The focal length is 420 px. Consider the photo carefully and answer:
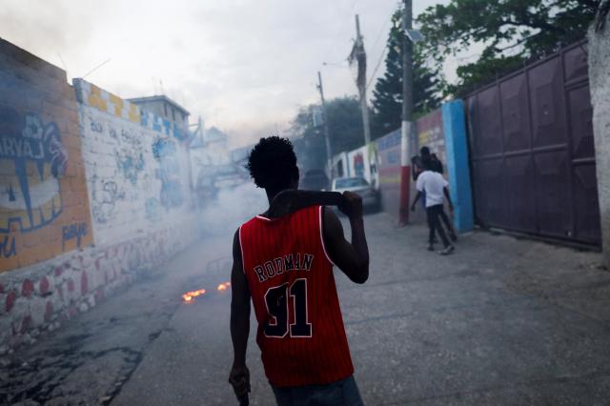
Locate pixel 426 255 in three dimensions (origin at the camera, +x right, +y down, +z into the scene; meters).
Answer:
(2.15, 0.93, 7.33)

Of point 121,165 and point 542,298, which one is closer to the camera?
point 542,298

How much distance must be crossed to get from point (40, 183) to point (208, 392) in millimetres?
4083

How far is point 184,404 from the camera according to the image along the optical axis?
319 cm

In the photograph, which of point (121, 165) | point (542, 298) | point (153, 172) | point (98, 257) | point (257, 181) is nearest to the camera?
point (257, 181)

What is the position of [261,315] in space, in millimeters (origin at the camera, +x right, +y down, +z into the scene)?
(-183, 477, 1753)

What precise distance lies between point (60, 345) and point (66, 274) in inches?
52.8

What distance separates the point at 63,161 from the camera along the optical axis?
20.8ft

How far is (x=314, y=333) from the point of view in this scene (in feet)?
5.45

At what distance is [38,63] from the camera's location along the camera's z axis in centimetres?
596

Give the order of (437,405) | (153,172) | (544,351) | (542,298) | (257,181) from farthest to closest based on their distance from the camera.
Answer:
(153,172)
(542,298)
(544,351)
(437,405)
(257,181)

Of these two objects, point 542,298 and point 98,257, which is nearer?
point 542,298

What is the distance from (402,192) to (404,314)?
301 inches

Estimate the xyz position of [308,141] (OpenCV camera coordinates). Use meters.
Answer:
(0.35, -6.49, 43.78)

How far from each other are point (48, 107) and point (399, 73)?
31.7 meters

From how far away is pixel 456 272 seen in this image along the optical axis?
5961 mm

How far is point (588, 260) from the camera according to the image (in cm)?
536

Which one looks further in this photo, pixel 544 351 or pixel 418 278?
pixel 418 278

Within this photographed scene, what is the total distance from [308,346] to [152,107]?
25.5 m

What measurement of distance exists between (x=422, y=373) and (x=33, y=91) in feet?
19.9

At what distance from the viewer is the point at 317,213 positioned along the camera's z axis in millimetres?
1650

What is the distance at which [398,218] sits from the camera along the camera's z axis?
13.0 meters

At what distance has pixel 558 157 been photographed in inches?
245
